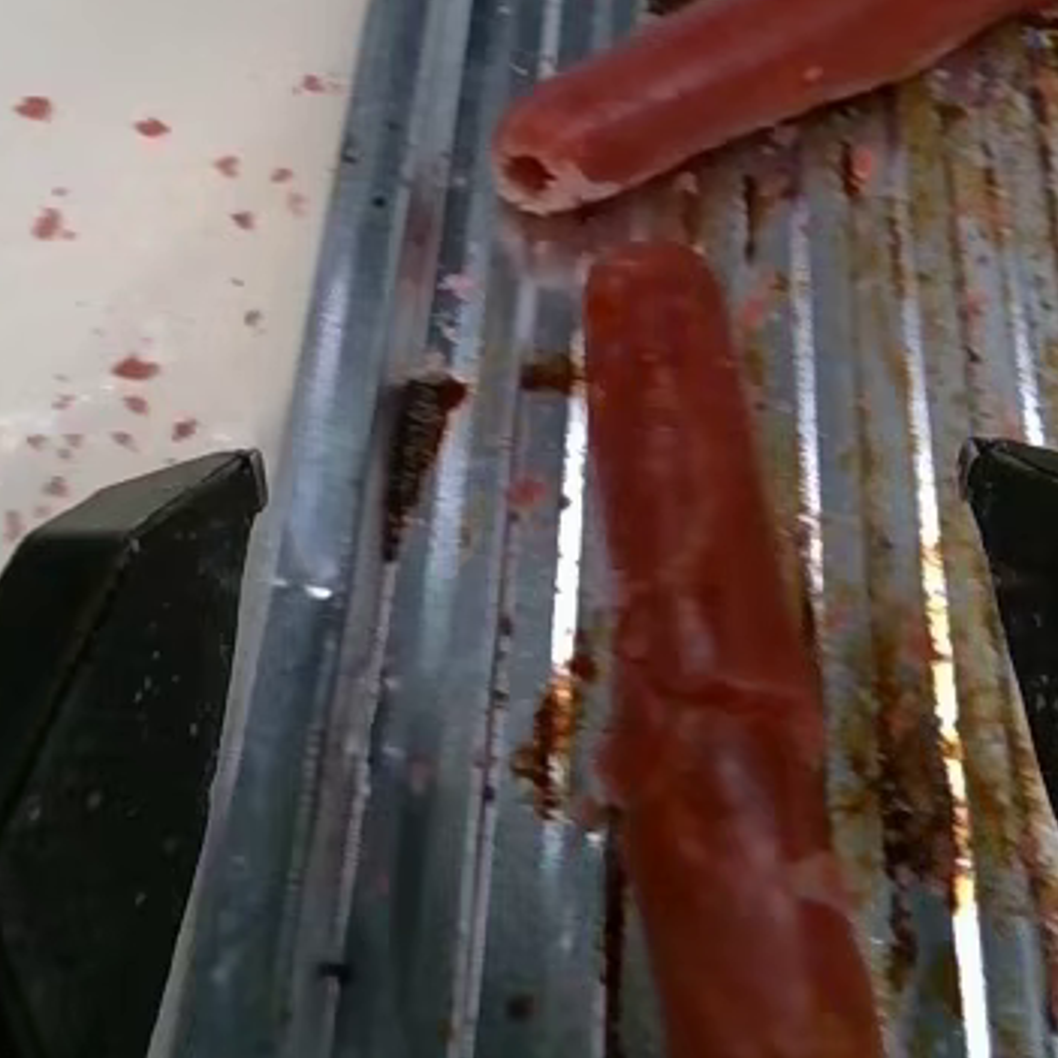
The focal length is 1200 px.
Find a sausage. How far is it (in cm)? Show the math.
Pixel: (709, 703)
Endpoints: (613, 701), (815, 667)
Apparent span = √((815 - 613)² + (701 - 667)²) = 205 px
Physical span ≈ 1.8 cm
Distance = focal length · physical span / apparent span = 1200 · 1.8 / 205 = 10.5 cm
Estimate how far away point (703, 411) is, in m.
0.117
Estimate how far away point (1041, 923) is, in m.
0.108
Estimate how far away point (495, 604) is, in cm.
12.1
